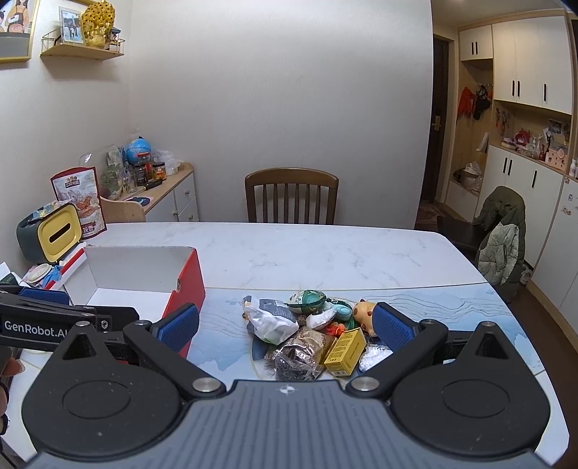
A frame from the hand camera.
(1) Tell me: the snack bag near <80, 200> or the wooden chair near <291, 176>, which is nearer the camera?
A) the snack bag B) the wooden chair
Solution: A
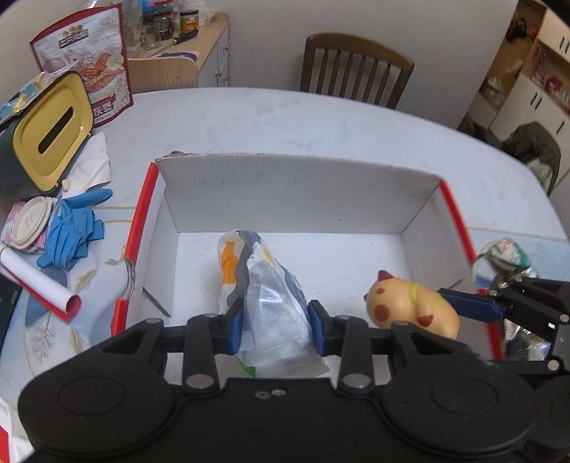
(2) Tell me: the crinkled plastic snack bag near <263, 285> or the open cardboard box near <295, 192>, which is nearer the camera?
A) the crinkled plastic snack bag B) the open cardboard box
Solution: A
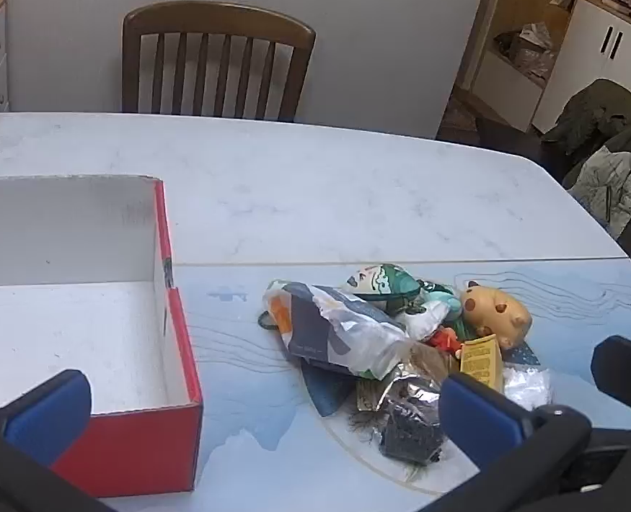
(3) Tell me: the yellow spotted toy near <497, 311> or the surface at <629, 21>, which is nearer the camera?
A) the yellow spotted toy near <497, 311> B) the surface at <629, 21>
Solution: A
